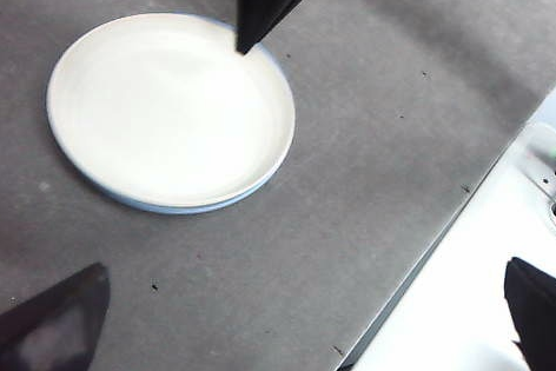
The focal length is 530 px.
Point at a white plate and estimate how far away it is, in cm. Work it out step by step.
Pixel: (178, 123)
Edge pixels: (48, 113), (293, 113)
Span in pixels = 293 − 48 = 245 px
True span ≈ 22.9 cm
Distance = focal length × true span / span in pixels = 530 × 22.9 / 245 = 49.5 cm
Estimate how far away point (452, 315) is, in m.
0.477
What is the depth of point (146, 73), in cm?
53.9
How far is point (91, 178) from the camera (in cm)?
46.6
